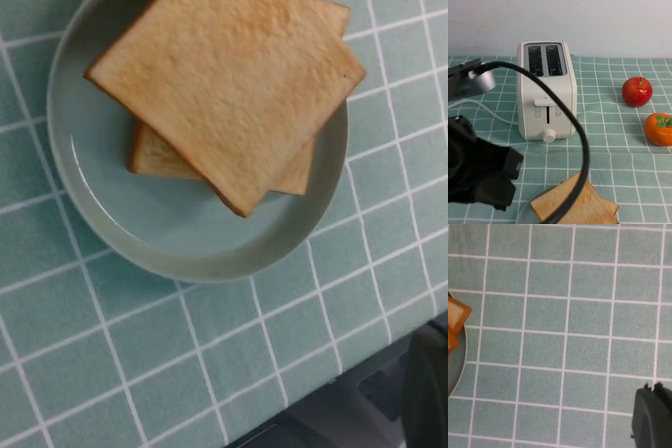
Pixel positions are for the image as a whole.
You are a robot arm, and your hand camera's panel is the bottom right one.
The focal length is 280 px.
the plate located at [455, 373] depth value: 30 cm.
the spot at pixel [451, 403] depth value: 31 cm.
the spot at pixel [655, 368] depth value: 31 cm.
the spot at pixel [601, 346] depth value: 31 cm.
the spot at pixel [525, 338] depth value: 31 cm.
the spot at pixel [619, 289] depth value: 31 cm.
